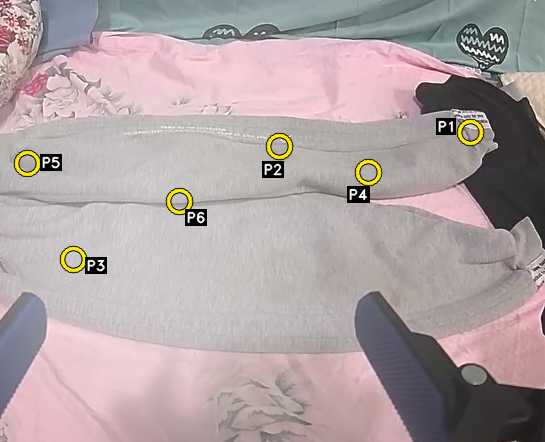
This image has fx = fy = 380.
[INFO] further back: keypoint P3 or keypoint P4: keypoint P4
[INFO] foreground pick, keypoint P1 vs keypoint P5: keypoint P5
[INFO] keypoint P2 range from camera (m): 0.463
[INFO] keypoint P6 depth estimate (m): 0.371
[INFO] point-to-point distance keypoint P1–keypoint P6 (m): 0.417
